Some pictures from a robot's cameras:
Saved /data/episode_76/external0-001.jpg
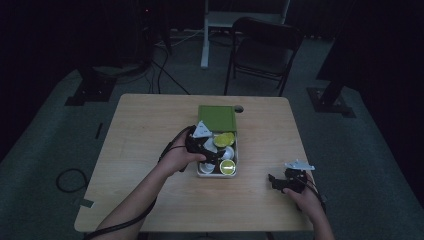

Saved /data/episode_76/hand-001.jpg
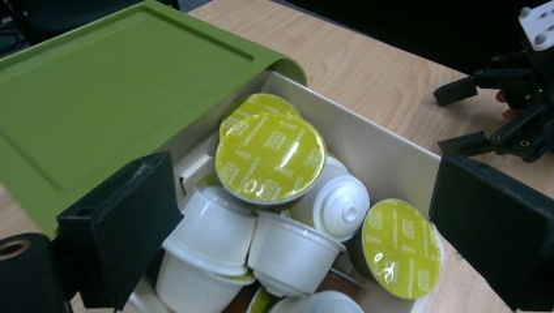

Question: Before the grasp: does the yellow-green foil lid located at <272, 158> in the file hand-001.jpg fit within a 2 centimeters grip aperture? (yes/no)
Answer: No

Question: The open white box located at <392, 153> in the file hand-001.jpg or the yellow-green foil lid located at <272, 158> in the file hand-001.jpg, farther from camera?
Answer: The open white box

